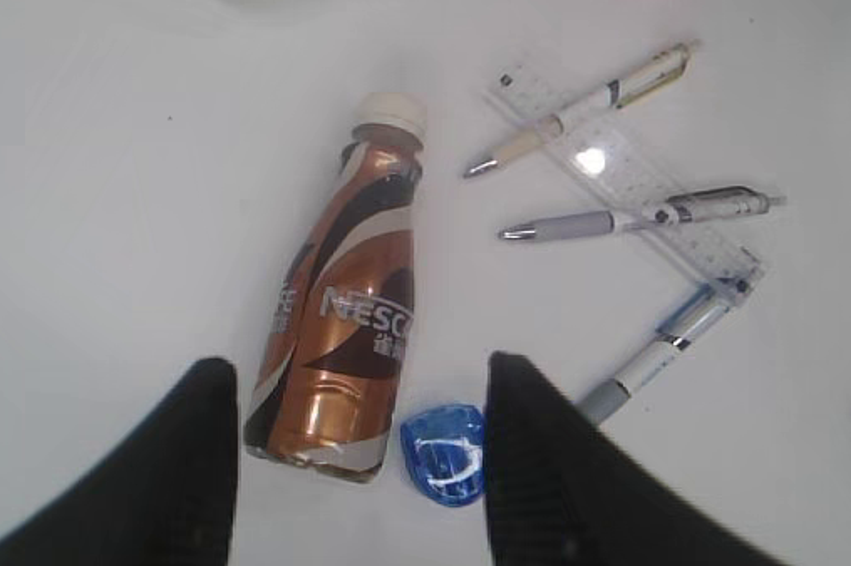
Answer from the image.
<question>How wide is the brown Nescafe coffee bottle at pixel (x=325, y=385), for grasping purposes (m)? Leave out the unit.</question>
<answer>0.052</answer>
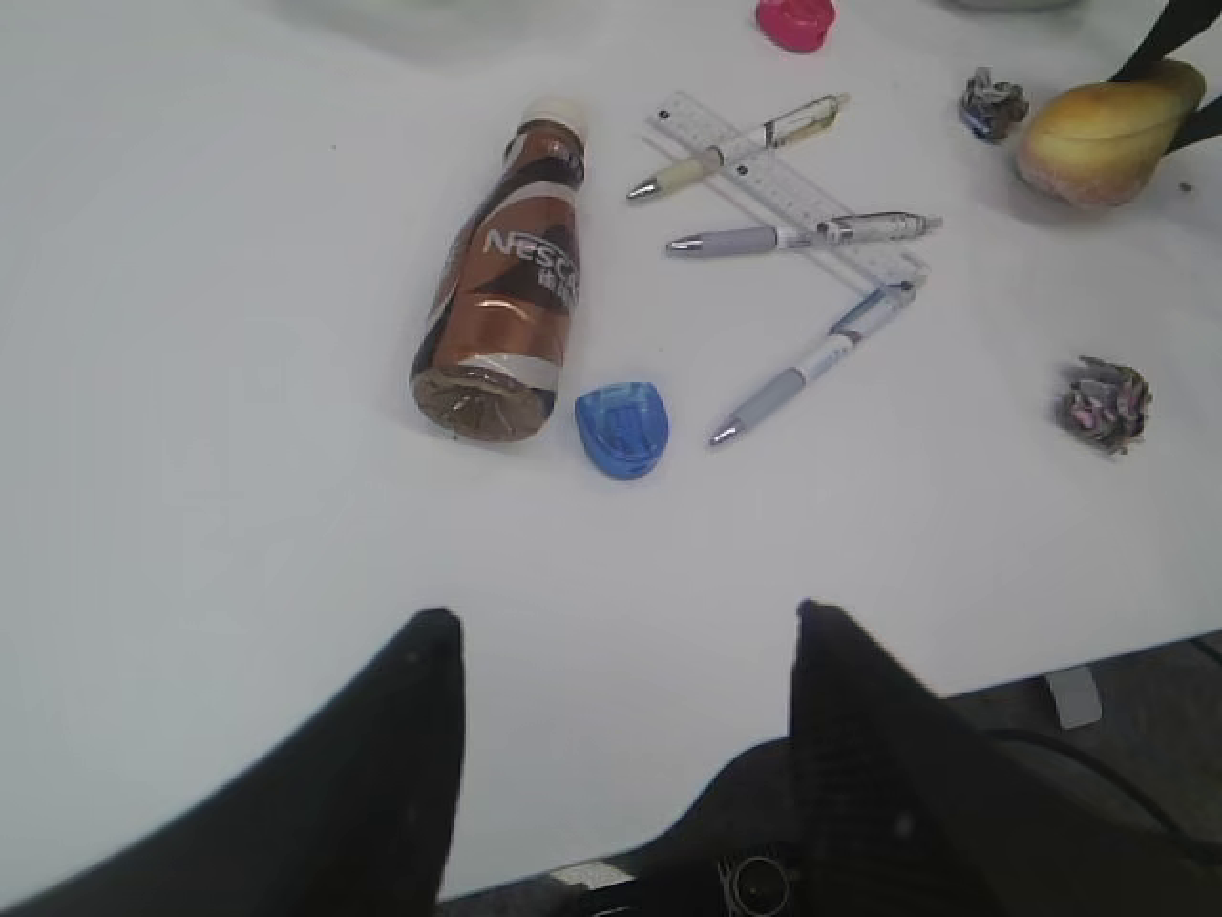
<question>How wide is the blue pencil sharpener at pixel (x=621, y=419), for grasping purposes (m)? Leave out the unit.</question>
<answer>0.037</answer>
